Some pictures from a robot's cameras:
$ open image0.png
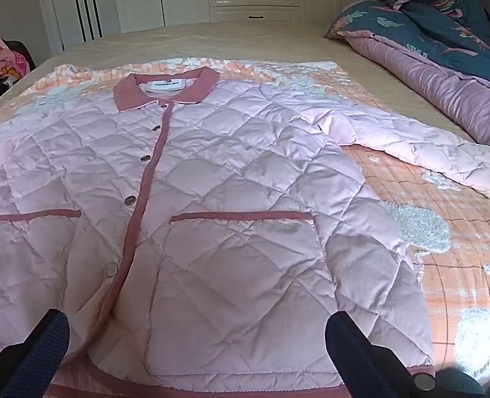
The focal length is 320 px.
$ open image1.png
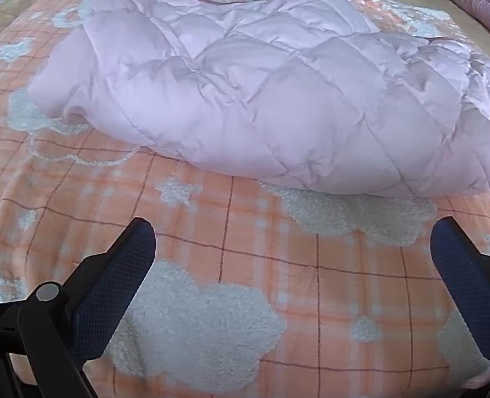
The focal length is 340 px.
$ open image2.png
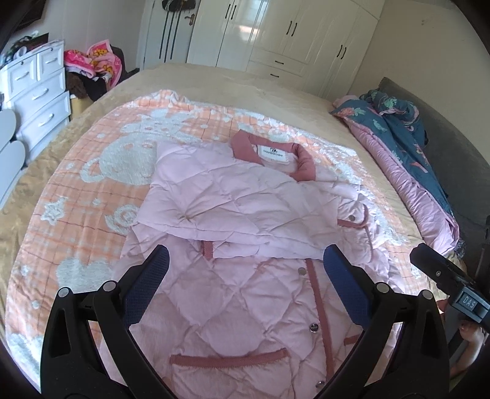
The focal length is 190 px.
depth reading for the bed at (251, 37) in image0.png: 127.2 centimeters
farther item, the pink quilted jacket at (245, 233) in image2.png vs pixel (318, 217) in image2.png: pixel (318, 217) in image2.png
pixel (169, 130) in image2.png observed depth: 48.6 centimeters
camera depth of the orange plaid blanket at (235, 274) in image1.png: 25.6 centimeters
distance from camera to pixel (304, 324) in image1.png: 24.0 centimeters
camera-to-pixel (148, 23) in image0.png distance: 240.8 centimeters
